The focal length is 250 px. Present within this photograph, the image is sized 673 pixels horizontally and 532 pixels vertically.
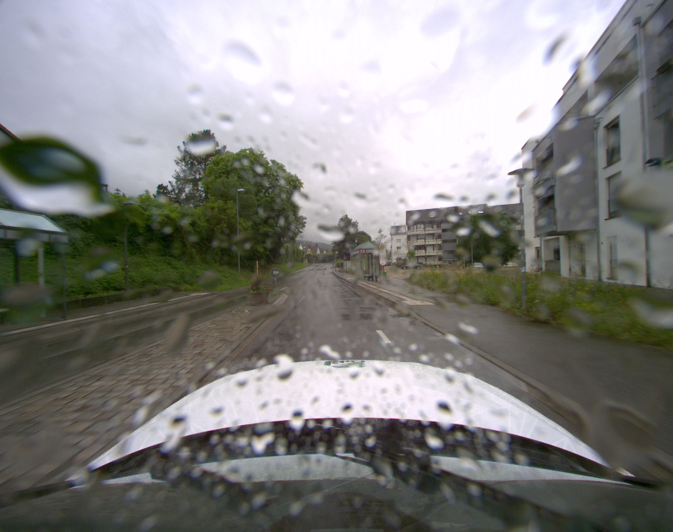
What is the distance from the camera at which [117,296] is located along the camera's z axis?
443 inches

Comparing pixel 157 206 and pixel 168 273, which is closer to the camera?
pixel 168 273

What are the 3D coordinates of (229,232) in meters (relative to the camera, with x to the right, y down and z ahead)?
(-11.23, -3.23, 25.40)

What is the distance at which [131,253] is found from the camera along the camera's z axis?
1449cm

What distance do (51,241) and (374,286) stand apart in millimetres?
13474

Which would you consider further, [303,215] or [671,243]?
[303,215]

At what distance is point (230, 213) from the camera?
22889 mm

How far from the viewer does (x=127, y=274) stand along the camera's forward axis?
38.7 feet

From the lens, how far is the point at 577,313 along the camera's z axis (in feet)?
19.7

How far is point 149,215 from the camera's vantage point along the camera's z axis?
15733 mm

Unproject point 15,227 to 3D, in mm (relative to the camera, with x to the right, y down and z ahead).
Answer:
(-8312, -933, 6431)

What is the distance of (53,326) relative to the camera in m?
6.65

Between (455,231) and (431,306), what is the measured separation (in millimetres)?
60423

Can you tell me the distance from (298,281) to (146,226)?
11610 mm

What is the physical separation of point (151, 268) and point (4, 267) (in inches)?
223

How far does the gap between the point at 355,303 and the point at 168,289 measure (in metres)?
11.6

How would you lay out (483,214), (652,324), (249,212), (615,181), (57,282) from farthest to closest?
(483,214) > (249,212) > (615,181) > (57,282) > (652,324)

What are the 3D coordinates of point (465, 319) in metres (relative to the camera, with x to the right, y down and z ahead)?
(3.26, 1.41, 6.61)

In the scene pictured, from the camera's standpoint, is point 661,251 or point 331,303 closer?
point 331,303

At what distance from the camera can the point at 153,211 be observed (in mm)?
15387

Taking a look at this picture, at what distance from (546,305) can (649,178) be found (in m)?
7.47

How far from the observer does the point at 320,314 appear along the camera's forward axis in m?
7.79

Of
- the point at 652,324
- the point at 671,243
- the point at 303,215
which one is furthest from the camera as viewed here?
the point at 303,215
